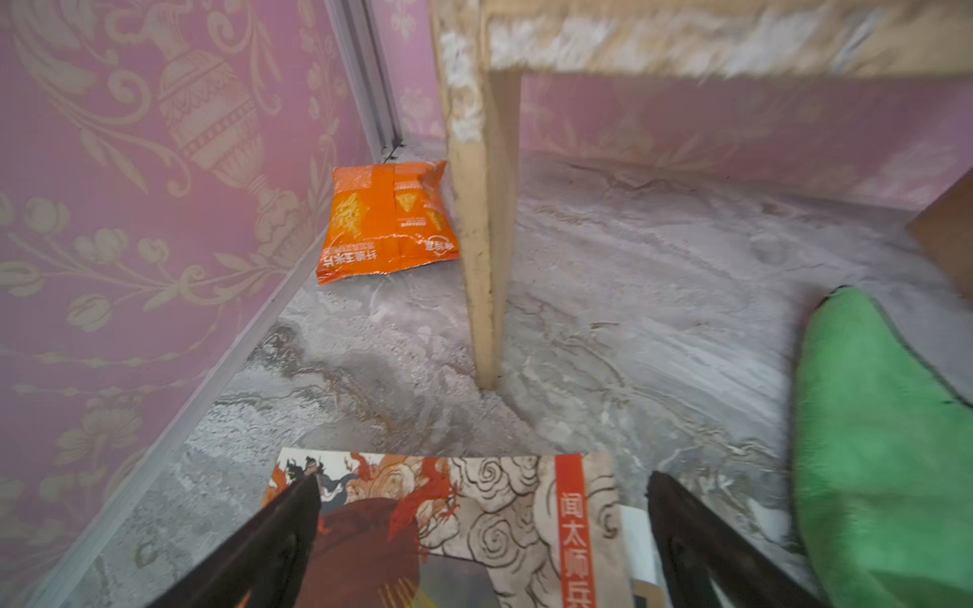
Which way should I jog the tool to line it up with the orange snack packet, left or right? left
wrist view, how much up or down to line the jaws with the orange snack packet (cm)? Estimate: 0.8 centimetres up.
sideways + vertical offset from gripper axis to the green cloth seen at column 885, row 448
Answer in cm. Move 24.8 centimetres to the right and 8.3 centimetres down.
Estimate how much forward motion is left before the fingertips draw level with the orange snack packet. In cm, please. 24.0 centimetres.
